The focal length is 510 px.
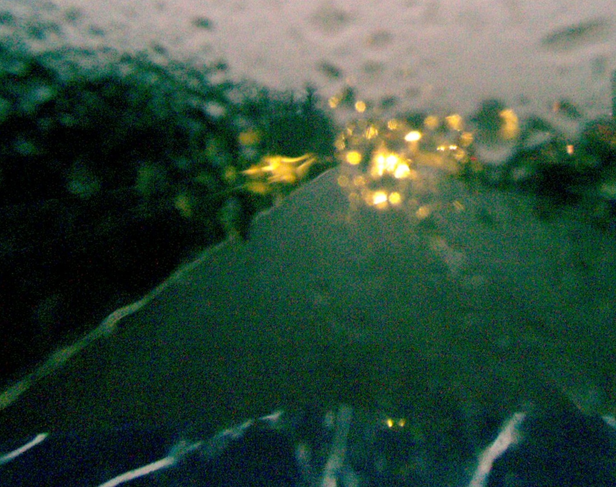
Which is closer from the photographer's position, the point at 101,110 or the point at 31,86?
the point at 31,86

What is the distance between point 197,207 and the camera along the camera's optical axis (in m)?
10.7

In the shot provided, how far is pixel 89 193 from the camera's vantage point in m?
41.2

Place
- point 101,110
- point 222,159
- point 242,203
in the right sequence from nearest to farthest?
1. point 242,203
2. point 101,110
3. point 222,159

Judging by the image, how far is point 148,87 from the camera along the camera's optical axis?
210 feet

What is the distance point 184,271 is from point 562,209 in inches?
390

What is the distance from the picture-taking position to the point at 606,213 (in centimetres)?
1120

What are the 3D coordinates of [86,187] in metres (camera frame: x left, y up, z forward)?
(17.38, 4.53, 41.71)

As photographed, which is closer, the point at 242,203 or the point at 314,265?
the point at 314,265

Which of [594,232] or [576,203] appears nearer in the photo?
[594,232]

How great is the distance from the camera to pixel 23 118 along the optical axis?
48156mm

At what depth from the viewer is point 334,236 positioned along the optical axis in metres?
10.4

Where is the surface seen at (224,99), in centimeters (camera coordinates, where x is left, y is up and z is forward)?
(1199, 2086, 7295)

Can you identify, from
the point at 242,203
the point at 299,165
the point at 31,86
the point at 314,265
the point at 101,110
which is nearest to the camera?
the point at 314,265

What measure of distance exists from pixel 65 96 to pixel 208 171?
1023 inches

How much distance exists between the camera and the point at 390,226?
11.4m

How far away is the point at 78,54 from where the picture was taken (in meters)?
55.8

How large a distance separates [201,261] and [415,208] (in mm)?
7782

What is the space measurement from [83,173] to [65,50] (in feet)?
44.0

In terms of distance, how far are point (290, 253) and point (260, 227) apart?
3461mm

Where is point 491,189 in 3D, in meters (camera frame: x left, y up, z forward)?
(-7.29, 2.11, 19.63)

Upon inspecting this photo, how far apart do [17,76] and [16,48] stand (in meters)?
2.55

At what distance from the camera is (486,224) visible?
36.5 feet
